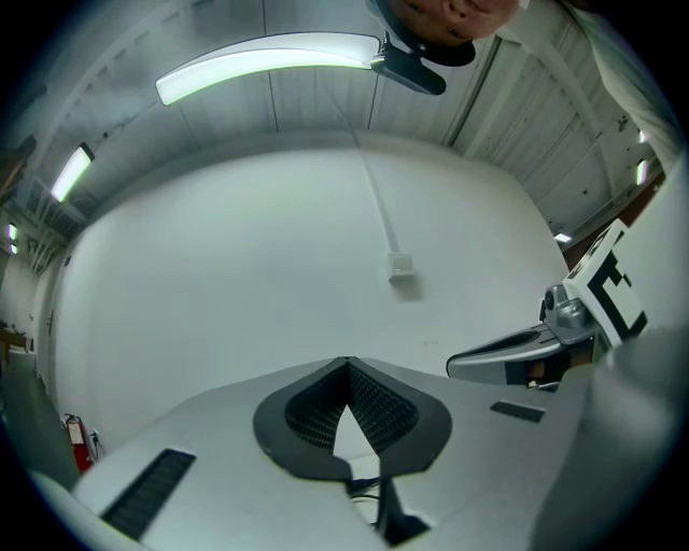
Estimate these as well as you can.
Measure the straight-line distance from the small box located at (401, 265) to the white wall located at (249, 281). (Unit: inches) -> 20.3
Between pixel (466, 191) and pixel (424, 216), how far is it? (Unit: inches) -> 19.8
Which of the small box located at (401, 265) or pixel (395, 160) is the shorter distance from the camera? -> small box located at (401, 265)
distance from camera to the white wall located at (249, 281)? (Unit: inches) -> 20.0
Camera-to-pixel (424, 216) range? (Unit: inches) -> 26.8
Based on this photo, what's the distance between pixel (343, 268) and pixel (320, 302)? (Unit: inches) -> 5.6
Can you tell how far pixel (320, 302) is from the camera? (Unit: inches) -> 19.7
